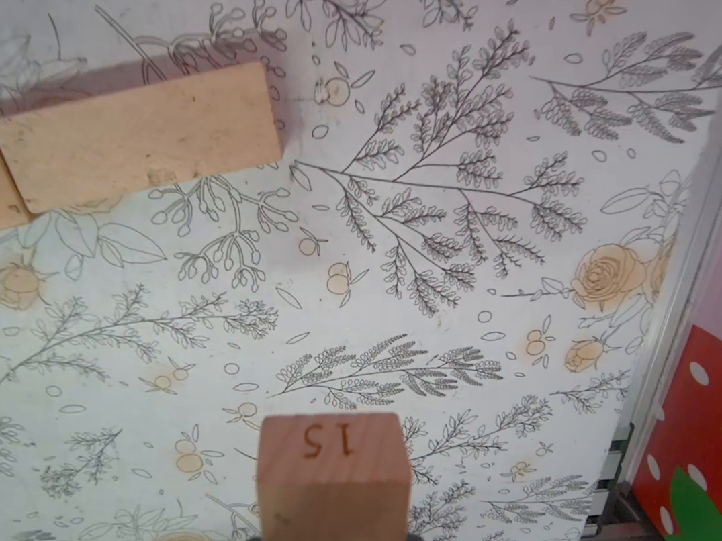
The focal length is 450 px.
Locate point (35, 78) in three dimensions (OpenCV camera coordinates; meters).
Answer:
(-0.111, -0.061, 0.152)

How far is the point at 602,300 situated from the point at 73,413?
0.825 ft

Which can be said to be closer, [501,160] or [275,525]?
[275,525]

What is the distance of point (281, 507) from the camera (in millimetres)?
71

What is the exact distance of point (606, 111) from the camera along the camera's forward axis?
0.19 meters

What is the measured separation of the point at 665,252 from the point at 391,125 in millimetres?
138

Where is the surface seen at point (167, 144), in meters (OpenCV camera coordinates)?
(-0.066, -0.039, 0.152)

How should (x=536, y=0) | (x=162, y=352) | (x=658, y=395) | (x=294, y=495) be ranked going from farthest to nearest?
(x=658, y=395), (x=162, y=352), (x=536, y=0), (x=294, y=495)

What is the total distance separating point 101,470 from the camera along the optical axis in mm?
211

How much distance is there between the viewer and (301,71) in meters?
0.17

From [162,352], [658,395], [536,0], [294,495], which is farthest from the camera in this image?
[658,395]

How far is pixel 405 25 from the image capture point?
0.17 meters

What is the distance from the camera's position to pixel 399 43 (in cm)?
16.7

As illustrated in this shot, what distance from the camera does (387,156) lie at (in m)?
0.18

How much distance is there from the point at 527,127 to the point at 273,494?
6.37 inches

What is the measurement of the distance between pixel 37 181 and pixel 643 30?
0.22 meters

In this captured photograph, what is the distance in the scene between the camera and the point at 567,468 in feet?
0.84

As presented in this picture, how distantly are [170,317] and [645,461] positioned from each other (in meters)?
0.32

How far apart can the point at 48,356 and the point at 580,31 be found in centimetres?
24.3

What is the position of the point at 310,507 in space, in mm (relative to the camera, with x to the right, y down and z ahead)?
(-8, 37, 72)

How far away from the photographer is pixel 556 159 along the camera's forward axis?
191mm

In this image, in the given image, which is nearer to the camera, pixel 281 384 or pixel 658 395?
pixel 281 384
